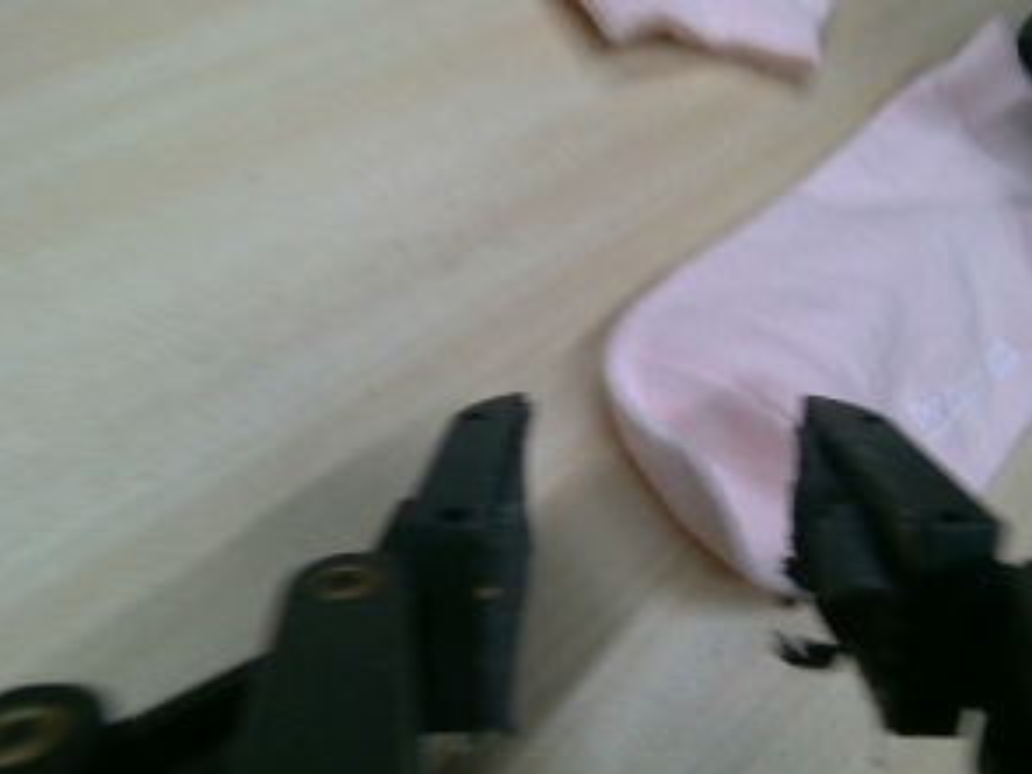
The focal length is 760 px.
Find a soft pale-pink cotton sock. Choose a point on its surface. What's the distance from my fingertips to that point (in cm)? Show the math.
Where the fingertips would meet: pixel (663, 471), depth ~ 11.4 cm
Soft pale-pink cotton sock: pixel (921, 292), depth ~ 17.7 cm
Forward = object depth - fingertip depth = 17.7 - 11.4 = 6.3 cm
Right of the fingertips ~ 6.6 cm
Down from the fingertips ~ -3.7 cm
Total distance = sqrt(forward**2 + right**2 + down**2) = sqrt(6.3**2 + 6.6**2 + (-3.7)**2) = 9.8 cm
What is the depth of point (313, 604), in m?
0.068
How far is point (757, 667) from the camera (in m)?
0.132
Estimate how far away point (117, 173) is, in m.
0.123
